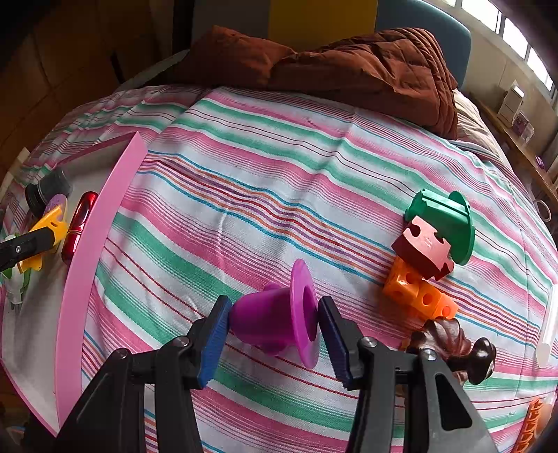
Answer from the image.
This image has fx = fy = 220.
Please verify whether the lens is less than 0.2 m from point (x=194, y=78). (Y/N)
N
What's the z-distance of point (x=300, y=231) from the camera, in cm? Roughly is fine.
Roughly 15 cm from the viewpoint.
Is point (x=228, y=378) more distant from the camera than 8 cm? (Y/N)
Y
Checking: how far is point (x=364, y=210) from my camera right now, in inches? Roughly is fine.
About 6 in.
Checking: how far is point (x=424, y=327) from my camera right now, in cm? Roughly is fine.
Estimated at 10 cm.
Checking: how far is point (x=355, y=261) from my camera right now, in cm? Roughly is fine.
Maybe 14 cm.
